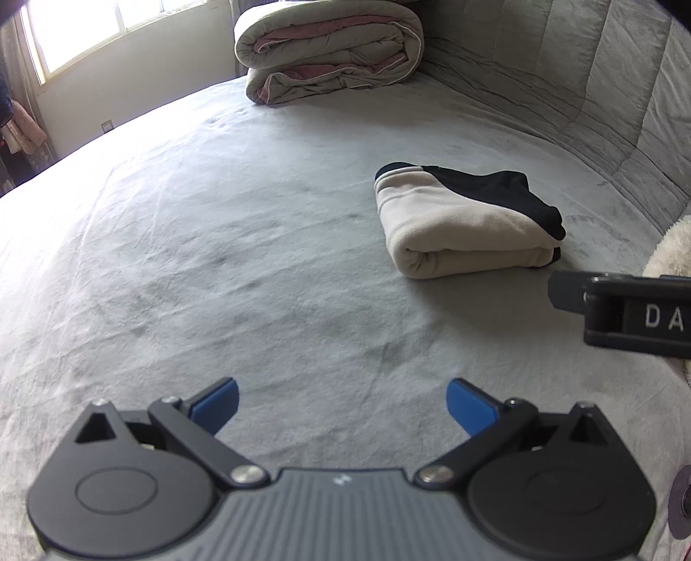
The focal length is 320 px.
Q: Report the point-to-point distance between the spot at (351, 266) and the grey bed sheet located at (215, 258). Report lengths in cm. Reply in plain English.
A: I get 16.8 cm.
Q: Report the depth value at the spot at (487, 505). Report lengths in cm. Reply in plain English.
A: Close to 4.8 cm.
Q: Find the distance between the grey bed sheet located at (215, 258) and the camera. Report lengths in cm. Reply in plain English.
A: About 37.2 cm.
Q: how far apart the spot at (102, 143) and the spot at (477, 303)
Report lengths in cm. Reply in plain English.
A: Just about 128.5 cm.
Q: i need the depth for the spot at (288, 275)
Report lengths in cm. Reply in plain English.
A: Maybe 34.2 cm.
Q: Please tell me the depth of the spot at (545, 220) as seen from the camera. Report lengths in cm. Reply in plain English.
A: It's about 26.0 cm away.
